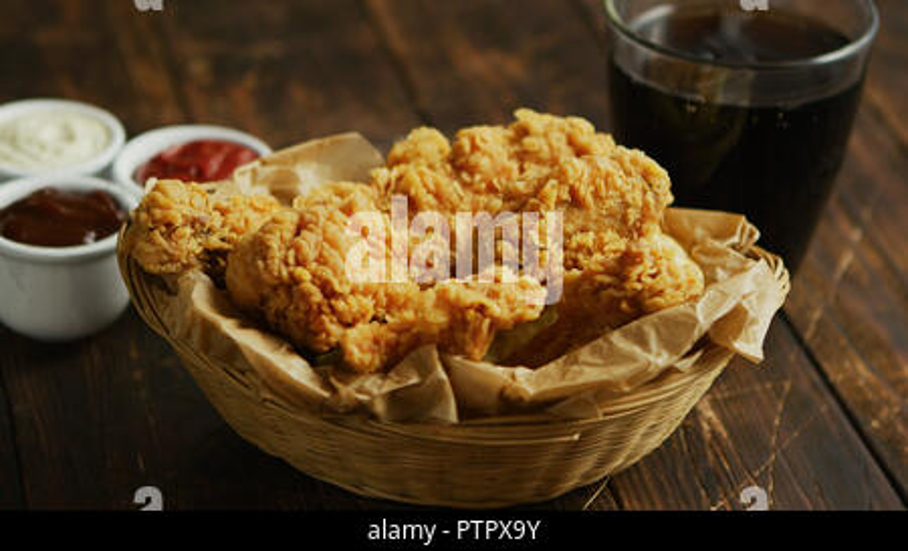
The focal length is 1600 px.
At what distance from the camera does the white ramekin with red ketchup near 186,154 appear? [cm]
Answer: approximately 63.9 centimeters
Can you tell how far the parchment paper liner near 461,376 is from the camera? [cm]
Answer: approximately 46.9 centimeters
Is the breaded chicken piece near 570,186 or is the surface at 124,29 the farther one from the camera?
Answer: the surface at 124,29
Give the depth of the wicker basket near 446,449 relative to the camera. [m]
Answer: approximately 0.467 meters
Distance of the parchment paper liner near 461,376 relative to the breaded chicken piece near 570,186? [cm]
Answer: approximately 7.8 centimeters
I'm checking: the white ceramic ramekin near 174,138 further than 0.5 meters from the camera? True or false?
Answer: true
